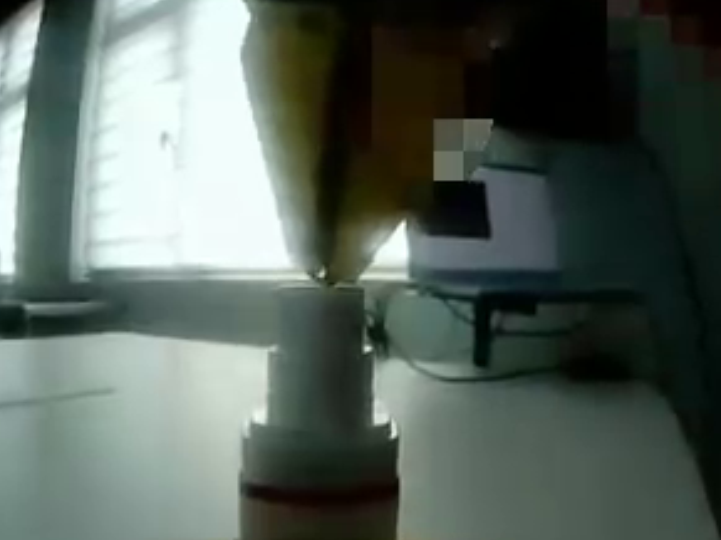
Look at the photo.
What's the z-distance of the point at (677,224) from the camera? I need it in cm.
99.2 cm
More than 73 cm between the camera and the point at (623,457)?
no
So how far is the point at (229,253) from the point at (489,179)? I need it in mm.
1008 mm
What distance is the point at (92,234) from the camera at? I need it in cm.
209.8 cm
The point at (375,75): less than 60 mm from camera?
no
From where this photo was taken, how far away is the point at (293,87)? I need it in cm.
9.2 cm
